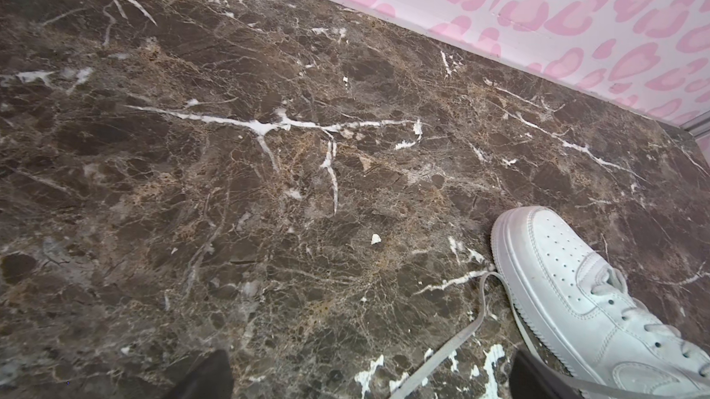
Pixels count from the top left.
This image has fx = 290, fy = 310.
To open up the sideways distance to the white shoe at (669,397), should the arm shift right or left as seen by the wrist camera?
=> left
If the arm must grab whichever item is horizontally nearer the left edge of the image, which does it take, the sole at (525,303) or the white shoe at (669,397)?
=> the sole
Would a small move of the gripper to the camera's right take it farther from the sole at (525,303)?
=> no
